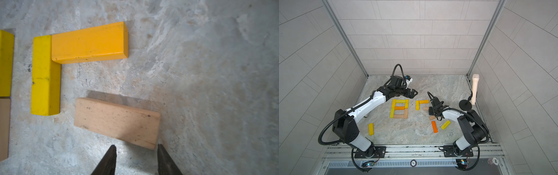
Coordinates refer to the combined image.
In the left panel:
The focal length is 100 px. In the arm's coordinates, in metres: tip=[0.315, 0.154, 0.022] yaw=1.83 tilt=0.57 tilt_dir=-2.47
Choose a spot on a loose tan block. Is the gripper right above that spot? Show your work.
Loose tan block: pixel (118, 121)
Going straight down, the gripper lands at: (138, 143)
Error right in the image ≈ -0.017 m
Error up in the image ≈ 0.024 m
Image right, in the arm's axes = (cos(yaw), sin(yaw)) = (cos(1.83), sin(1.83)) = (-0.256, 0.967)
Image up, in the arm's axes = (-sin(yaw), cos(yaw)) = (-0.967, -0.256)
Move = error right × image right + error up × image up = -0.017 × (-0.256, 0.967) + 0.024 × (-0.967, -0.256) = (-0.019, -0.023) m
Target = tip + move = (0.315, 0.154) + (-0.019, -0.023) = (0.296, 0.131) m
Distance to move = √((-0.019)² + (-0.023)²) = 0.030 m
Lined up (within 0.02 m)? 0.030 ≥ 0.02, so no
